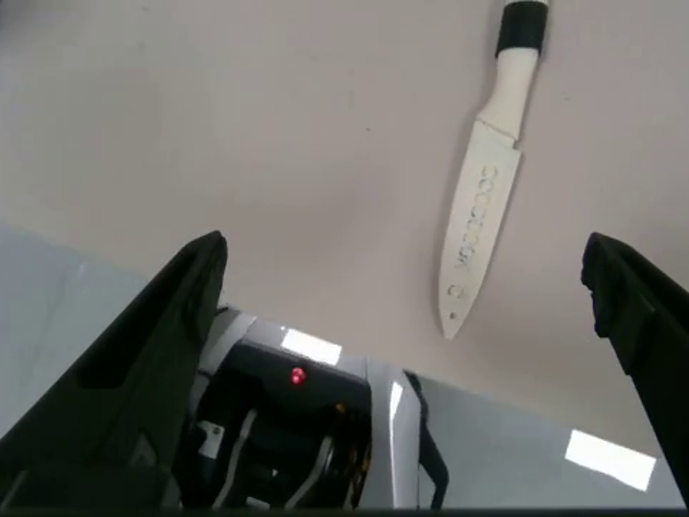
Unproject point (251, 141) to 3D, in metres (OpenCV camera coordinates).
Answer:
(-0.051, -0.065, 0.263)

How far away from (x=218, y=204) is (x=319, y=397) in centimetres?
69.4

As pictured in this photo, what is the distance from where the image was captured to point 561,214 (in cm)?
22.7

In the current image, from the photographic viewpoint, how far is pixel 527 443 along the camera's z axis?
0.920m

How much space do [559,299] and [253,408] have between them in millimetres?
804

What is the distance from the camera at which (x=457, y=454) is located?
3.096 ft

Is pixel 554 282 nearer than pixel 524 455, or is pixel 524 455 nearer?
pixel 554 282

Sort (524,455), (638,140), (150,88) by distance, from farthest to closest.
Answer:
(524,455)
(150,88)
(638,140)

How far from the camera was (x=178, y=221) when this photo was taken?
0.270 meters

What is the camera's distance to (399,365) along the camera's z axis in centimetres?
24.3

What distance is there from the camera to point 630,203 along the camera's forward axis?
0.221m

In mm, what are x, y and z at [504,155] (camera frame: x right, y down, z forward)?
(81, -52, 230)

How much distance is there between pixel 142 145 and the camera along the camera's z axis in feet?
0.909

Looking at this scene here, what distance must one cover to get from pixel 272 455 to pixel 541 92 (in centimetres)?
88.4

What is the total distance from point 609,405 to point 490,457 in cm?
81.3

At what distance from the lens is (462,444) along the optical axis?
37.07 inches

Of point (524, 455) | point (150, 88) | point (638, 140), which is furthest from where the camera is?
point (524, 455)

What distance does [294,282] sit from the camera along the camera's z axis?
25.5 cm

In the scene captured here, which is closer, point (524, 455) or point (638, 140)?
point (638, 140)

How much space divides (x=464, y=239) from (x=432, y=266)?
22mm

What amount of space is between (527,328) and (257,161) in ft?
0.554

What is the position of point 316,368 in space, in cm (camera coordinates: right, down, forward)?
(-5.2, 20.7, 87.9)

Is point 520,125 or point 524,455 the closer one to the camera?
point 520,125
